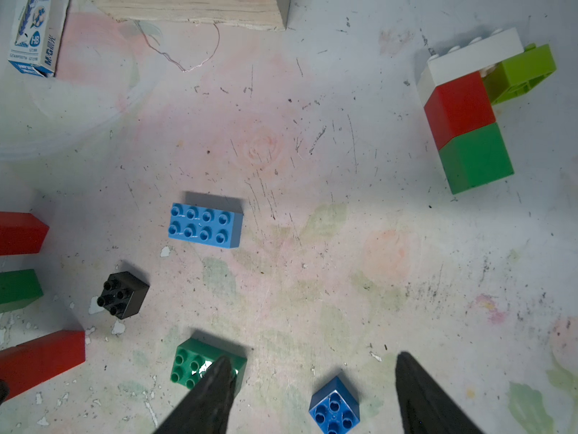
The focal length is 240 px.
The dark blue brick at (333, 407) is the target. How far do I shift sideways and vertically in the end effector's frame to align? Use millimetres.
Right: 20 mm, down: 134 mm.
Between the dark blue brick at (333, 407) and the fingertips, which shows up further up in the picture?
The fingertips.
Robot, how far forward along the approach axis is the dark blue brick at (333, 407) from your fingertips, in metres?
0.059 m.
